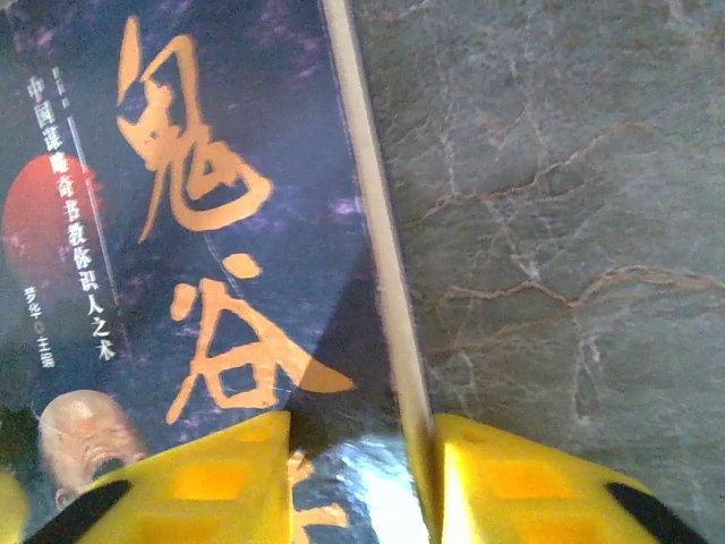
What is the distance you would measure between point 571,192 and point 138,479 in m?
0.09

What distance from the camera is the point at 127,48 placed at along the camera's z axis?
0.11 meters

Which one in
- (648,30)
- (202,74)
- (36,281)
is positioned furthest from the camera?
(36,281)

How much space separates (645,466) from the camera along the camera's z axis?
0.271 feet

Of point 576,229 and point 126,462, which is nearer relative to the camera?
point 576,229

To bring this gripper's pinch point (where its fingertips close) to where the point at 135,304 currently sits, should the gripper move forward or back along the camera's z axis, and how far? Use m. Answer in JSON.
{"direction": "forward", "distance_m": 0.020}

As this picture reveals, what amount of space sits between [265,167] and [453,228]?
0.04 metres

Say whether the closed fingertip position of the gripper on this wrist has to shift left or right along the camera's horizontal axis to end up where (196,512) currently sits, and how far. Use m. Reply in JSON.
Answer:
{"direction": "left", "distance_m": 0.023}

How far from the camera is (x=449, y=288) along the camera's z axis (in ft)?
0.30

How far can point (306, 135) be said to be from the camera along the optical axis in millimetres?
93

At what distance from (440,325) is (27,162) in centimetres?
12.0

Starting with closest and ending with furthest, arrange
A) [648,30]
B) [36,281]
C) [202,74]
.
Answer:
[648,30]
[202,74]
[36,281]

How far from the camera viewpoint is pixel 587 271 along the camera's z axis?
0.08 meters

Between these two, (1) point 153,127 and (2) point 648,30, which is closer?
(2) point 648,30

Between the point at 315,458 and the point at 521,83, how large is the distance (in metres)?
0.09

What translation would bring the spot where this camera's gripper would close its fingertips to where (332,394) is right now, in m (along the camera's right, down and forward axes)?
(-0.008, -0.008, 0.002)

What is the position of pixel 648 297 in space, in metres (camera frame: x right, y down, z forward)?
(0.051, 0.005, 0.080)

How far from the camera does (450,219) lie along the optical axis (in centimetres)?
9.0

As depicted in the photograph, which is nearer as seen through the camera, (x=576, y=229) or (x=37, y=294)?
(x=576, y=229)

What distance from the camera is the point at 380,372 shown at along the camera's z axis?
0.301 ft

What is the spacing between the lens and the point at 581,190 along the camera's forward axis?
8.1cm

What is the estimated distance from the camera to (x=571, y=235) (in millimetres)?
83

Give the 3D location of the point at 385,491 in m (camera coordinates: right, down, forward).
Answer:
(0.004, 0.046, 0.091)

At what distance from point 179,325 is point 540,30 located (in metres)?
0.10

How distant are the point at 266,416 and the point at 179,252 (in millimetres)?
46

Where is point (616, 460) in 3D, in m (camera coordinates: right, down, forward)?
(0.048, 0.037, 0.084)

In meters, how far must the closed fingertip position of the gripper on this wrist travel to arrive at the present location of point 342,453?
0.007
